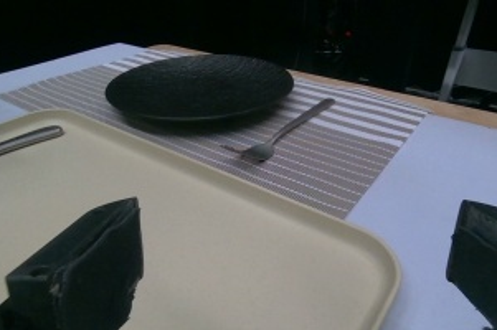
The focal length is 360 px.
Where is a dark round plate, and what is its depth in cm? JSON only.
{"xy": [198, 86], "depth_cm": 43.4}
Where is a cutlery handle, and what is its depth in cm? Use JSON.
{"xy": [48, 132], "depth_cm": 33.9}
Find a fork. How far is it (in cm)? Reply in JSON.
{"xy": [260, 152], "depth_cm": 31.7}
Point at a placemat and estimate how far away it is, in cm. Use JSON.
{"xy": [332, 155], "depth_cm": 31.8}
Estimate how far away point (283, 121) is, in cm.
37.2
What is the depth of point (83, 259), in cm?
6.4
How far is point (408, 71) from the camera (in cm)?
159.4
